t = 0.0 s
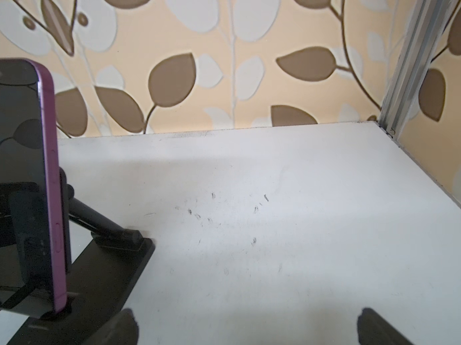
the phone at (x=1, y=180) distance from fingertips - 16 centimetres
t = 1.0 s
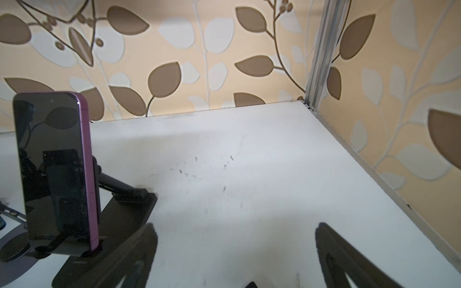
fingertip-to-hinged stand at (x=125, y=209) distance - 22 centimetres
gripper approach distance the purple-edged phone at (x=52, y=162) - 6 centimetres
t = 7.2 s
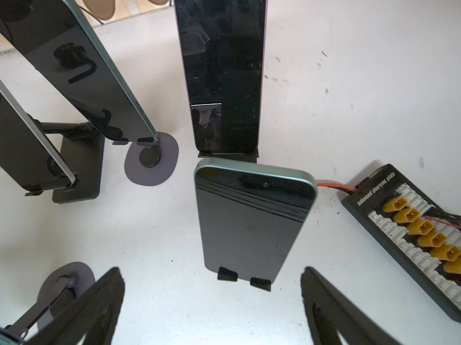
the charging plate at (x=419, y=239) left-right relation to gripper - Right
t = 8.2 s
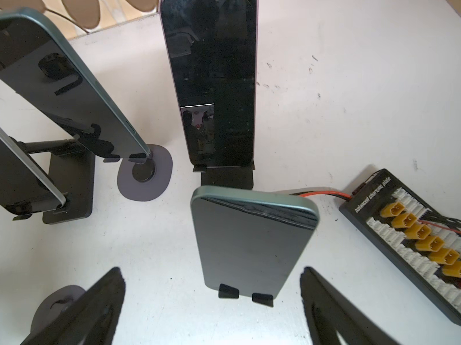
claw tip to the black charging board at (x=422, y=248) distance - 24 centimetres
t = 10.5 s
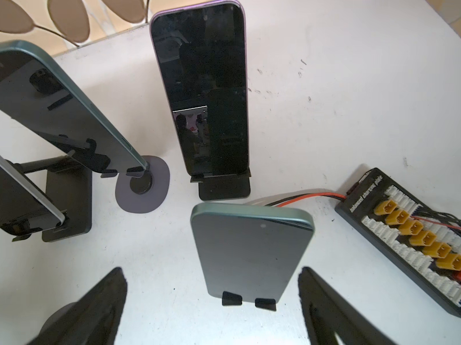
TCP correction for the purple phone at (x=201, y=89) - Left 1 centimetre and up 7 centimetres
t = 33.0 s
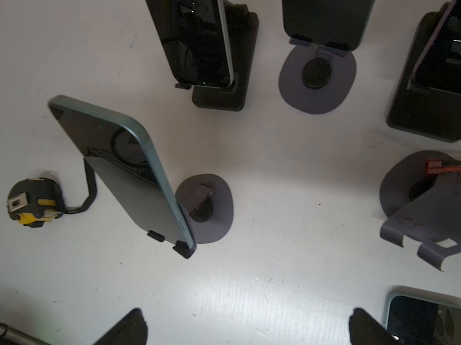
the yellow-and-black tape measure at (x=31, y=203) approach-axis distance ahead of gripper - 22 centimetres
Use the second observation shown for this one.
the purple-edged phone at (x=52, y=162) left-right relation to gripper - Left
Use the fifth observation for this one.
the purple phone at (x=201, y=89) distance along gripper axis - 11 centimetres
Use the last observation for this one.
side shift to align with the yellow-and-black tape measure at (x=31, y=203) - Left 30 centimetres
